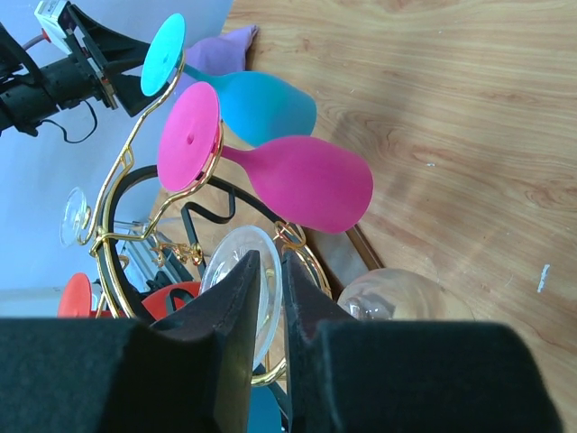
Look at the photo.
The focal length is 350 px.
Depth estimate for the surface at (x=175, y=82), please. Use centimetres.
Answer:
28.6
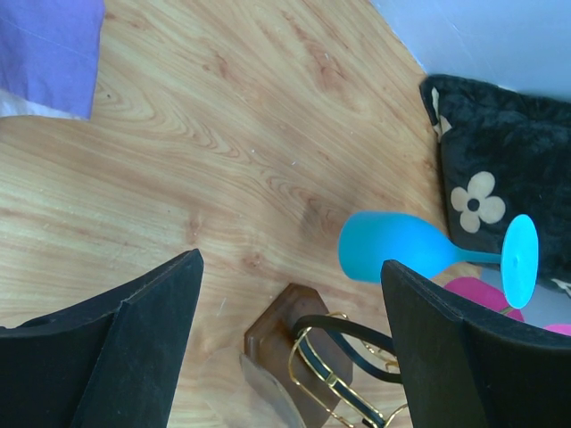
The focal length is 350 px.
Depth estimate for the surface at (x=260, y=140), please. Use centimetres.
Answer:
41.9
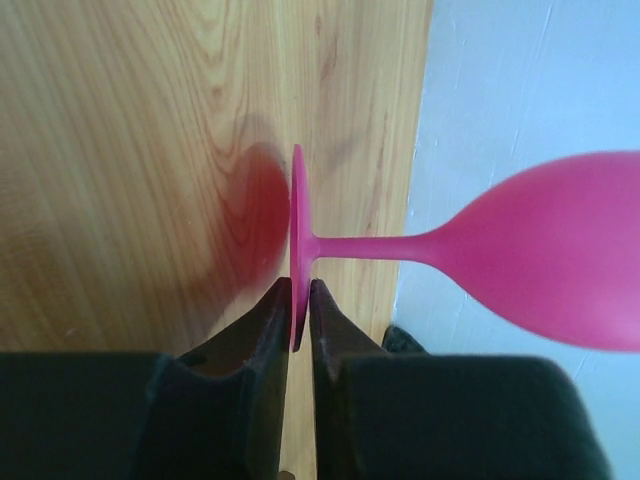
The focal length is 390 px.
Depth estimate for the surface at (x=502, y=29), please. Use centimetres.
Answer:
34.5
